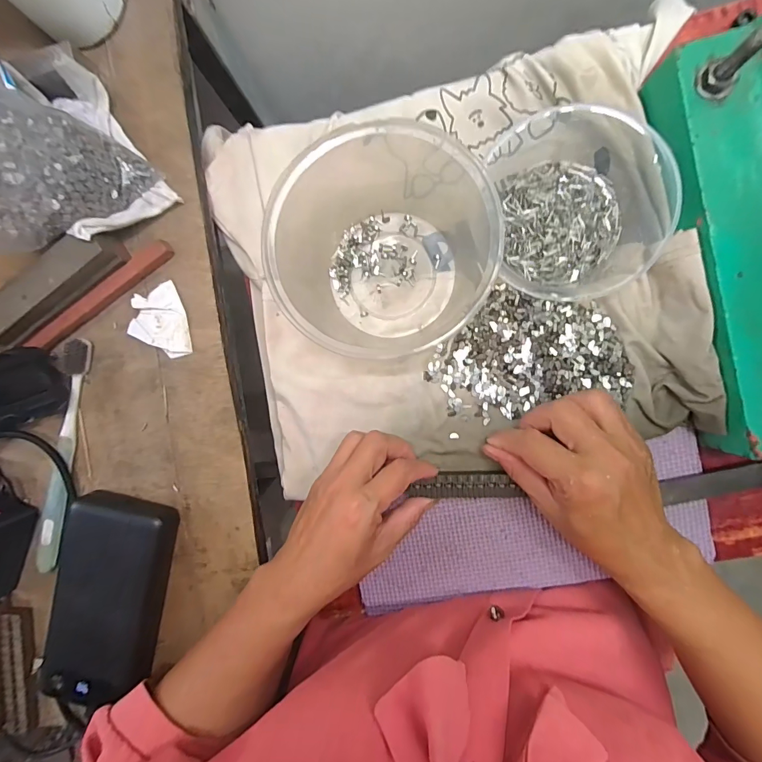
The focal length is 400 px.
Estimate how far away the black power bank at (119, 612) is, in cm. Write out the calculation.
Opposite edges: (128, 495), (89, 709)
True size parallel to the image plane ≈ 16.4 cm
Size in the image = √((128 − 89)² + (709 − 495)²) = 218 px
Depth = focal length × true size / size in the image = 400 × 16.4 / 218 = 30.1 cm
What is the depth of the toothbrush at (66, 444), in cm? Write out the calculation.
Opposite edges: (75, 338), (51, 572)
True size parallel to the image plane ≈ 18.1 cm
Size in the image = √((75 − 51)² + (572 − 338)²) = 235 px
Depth = focal length × true size / size in the image = 400 × 18.1 / 235 = 30.8 cm
